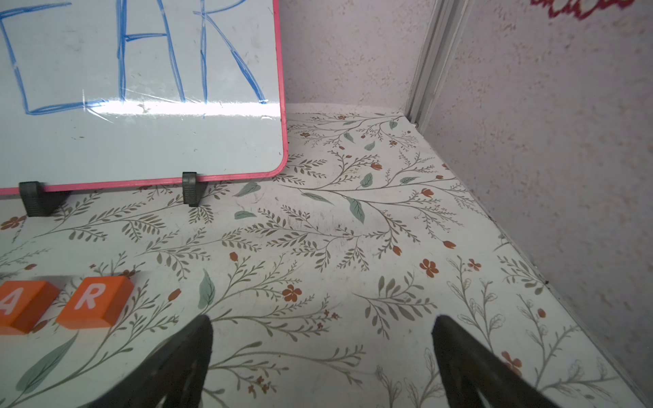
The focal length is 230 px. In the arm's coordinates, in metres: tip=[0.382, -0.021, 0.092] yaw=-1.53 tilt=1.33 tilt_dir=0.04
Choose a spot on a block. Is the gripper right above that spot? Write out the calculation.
Block: pixel (94, 308)
Going straight down, the gripper lands at: (319, 386)
Gap right in the picture ≈ -0.157 m
Gap up in the picture ≈ 0.033 m
Picture right, in the arm's axes = (cos(yaw), sin(yaw)) = (cos(-1.53), sin(-1.53)) = (0.041, -0.999)
Picture up, in the arm's axes = (-sin(yaw), cos(yaw)) = (0.999, 0.041)
Move = gap right * picture right + gap up * picture up = -0.157 * (0.041, -0.999) + 0.033 * (0.999, 0.041) = (0.027, 0.158) m
Goal = tip + move = (0.382, -0.021) + (0.027, 0.158) = (0.409, 0.137) m
Length of the move = sqrt(0.027^2 + 0.158^2) = 0.160 m
Lined up (within 0.02 m)? 0.160 >= 0.02, so no
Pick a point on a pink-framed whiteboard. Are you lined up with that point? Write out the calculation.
Pink-framed whiteboard: pixel (196, 112)
Going straight down, the gripper lands at: (319, 386)
Gap right in the picture ≈ -0.135 m
Gap up in the picture ≈ 0.196 m
Picture right, in the arm's axes = (cos(yaw), sin(yaw)) = (cos(-1.53), sin(-1.53)) = (0.041, -0.999)
Picture up, in the arm's axes = (-sin(yaw), cos(yaw)) = (0.999, 0.041)
Move = gap right * picture right + gap up * picture up = -0.135 * (0.041, -0.999) + 0.196 * (0.999, 0.041) = (0.190, 0.143) m
Goal = tip + move = (0.382, -0.021) + (0.190, 0.143) = (0.572, 0.122) m
Length of the move = sqrt(0.190^2 + 0.143^2) = 0.238 m
Lined up (within 0.02 m)? 0.238 >= 0.02, so no
